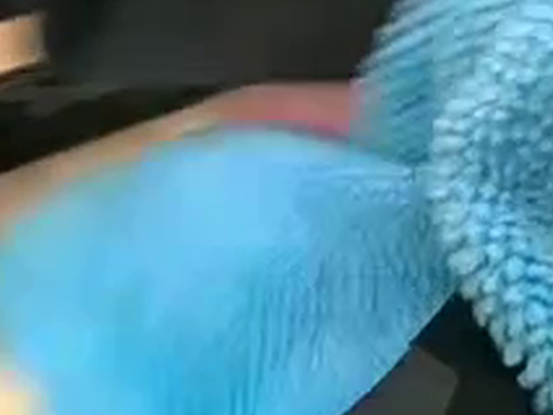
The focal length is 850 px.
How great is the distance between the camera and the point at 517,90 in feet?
0.250

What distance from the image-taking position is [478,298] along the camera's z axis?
2.96 inches

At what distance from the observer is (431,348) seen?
0.072 metres

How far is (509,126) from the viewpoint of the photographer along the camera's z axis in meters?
0.077

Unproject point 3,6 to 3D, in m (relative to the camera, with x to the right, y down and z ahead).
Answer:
(-0.045, -0.035, 0.156)

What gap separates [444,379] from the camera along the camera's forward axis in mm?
66

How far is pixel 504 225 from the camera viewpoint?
77 millimetres

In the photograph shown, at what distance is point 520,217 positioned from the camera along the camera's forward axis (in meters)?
0.077

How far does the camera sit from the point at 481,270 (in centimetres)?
7.5

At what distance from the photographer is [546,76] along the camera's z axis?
76mm
